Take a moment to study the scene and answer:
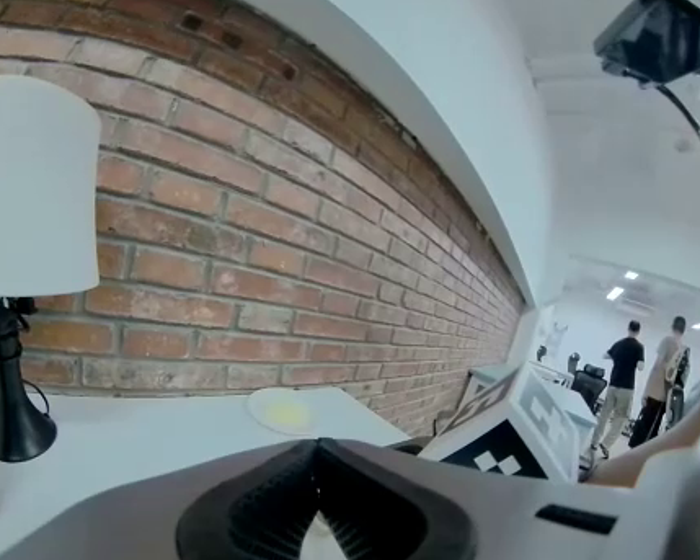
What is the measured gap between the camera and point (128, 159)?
25.1 centimetres

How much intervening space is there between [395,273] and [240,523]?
67.1 centimetres

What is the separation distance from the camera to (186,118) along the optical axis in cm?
29.8

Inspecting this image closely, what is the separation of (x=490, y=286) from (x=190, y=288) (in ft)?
4.886

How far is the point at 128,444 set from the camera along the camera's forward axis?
0.185 meters

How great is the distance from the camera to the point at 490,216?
0.907m

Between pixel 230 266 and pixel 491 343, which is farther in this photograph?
pixel 491 343

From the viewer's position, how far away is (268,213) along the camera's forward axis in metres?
0.413

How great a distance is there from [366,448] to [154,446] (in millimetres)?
308

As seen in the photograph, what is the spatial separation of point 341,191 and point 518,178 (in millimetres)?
967

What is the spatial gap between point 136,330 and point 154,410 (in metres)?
0.128

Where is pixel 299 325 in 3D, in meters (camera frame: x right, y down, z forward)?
(-0.103, 0.092, 0.489)

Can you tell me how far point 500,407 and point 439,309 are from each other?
87.8 cm

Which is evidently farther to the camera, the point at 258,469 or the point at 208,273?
the point at 208,273

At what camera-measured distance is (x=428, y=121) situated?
0.532 meters

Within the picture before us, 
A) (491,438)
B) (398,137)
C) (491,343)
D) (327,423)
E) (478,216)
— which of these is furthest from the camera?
(491,343)

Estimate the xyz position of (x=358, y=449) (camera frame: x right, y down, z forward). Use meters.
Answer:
(0.005, 0.068, 0.084)

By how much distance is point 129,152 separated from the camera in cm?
25.1

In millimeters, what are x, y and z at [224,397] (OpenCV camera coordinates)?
(-229, 210, 378)

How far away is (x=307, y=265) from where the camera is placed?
484mm

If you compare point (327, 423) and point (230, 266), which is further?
point (327, 423)

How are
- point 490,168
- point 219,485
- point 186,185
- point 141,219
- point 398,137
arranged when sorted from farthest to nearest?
point 490,168
point 398,137
point 186,185
point 141,219
point 219,485

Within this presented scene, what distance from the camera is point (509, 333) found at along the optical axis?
89.24 inches
